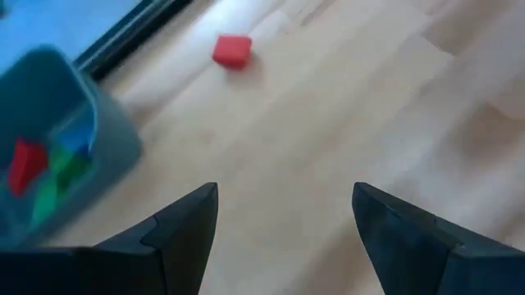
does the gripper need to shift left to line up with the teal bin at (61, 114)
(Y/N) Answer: Y
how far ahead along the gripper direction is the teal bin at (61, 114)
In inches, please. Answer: about 8.6 inches
